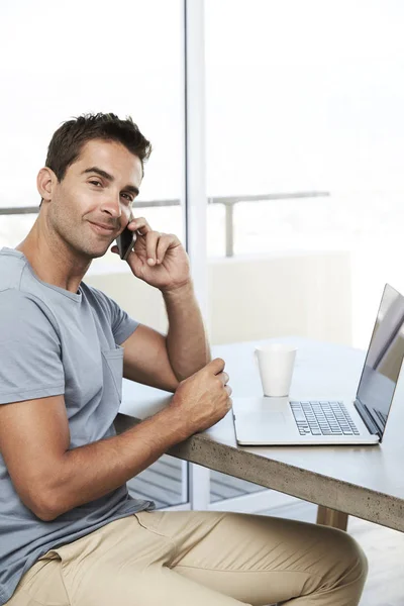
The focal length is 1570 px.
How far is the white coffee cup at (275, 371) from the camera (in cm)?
309.0
